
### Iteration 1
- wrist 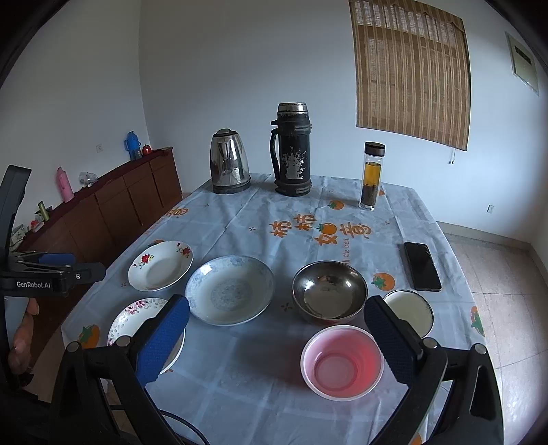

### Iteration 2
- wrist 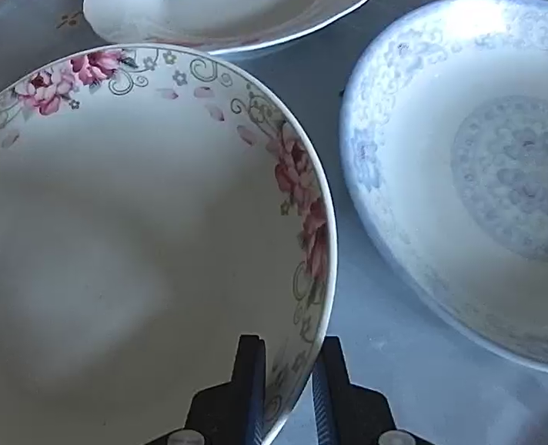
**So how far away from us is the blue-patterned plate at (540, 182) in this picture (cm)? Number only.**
17.7

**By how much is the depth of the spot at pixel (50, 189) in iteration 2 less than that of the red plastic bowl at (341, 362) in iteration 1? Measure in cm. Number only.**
9.8

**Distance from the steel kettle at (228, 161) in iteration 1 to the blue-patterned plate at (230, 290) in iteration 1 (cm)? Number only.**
52.9

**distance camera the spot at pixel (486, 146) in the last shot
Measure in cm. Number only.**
18.7

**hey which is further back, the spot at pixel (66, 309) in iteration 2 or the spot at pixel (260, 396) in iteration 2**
spot at pixel (66, 309) in iteration 2

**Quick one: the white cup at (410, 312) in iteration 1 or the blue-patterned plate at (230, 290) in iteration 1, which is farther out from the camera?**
blue-patterned plate

